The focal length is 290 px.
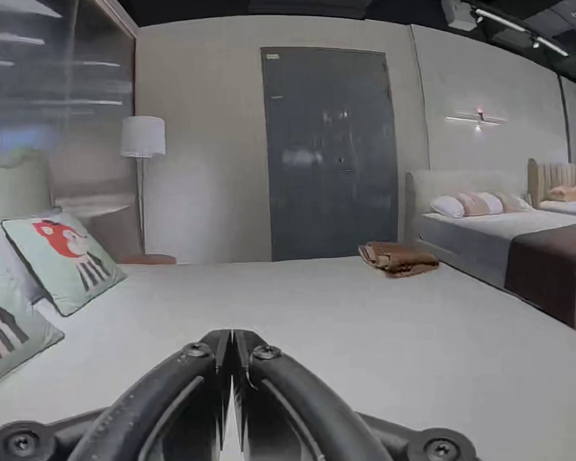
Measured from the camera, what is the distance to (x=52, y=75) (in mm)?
1157

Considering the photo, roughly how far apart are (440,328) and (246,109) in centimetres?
265.4

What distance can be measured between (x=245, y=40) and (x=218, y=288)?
2737 mm

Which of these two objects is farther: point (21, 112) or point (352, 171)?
point (352, 171)

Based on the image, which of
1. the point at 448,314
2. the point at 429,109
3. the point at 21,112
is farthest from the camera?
the point at 429,109

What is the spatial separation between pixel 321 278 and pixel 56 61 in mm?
2016

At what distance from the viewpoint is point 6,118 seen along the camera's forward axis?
0.83m

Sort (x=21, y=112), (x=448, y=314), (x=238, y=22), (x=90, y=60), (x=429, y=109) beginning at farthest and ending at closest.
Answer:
(x=429, y=109), (x=238, y=22), (x=90, y=60), (x=21, y=112), (x=448, y=314)

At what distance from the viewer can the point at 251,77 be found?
2670mm

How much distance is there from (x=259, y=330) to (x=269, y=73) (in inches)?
107.55

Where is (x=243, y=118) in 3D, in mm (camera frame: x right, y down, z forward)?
(-427, -1138, 2734)

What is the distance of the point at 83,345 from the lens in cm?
57.0

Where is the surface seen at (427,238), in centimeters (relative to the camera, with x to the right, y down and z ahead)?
(144.9, 9.5, 277.0)

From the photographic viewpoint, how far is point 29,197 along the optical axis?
97.7cm

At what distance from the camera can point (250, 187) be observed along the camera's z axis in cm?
286.1

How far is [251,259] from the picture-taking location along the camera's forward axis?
2994 mm

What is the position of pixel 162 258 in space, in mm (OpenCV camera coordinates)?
(-883, 208, 1886)

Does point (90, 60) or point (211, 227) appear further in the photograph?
point (211, 227)

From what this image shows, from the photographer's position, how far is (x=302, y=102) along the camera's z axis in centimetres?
279.2

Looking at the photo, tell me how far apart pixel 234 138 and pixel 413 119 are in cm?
205.5

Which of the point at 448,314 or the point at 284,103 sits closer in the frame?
the point at 448,314

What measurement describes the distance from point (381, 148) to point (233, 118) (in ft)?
5.35

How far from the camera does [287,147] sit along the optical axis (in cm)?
285.3
